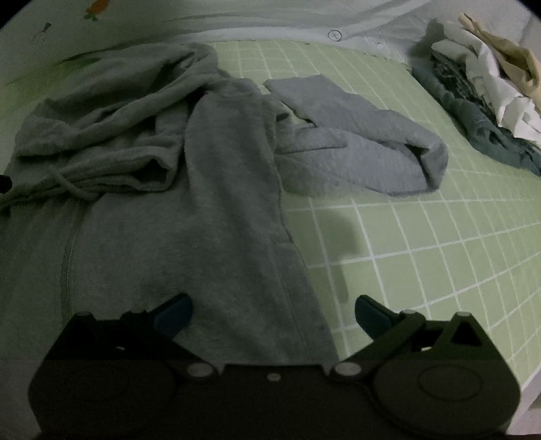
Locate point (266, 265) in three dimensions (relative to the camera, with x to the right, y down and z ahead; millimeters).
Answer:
(-6, 17, 147)

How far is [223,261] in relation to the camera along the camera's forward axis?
0.487 feet

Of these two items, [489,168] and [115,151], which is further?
[489,168]

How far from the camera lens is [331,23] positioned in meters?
0.35

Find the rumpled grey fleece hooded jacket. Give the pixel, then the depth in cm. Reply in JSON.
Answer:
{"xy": [189, 203], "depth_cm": 16.9}

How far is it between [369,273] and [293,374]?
132 millimetres

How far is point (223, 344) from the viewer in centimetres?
12.7

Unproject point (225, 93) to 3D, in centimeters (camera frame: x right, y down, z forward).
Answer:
(-4.8, -13.3, 20.5)

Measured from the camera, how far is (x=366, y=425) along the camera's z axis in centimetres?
3.7

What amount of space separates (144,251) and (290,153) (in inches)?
5.17

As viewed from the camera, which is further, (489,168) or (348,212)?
(489,168)

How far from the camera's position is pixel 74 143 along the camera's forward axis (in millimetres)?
179

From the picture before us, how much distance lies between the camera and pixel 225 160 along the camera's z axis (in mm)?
175

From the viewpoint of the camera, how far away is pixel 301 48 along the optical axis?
13.79 inches

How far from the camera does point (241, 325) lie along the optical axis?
13.2cm

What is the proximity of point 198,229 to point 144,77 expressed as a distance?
22.8 cm

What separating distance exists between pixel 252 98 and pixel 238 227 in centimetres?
11.5

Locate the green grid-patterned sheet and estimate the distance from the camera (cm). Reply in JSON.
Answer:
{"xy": [423, 244], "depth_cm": 18.9}

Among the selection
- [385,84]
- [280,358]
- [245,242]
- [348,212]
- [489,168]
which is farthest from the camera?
[385,84]
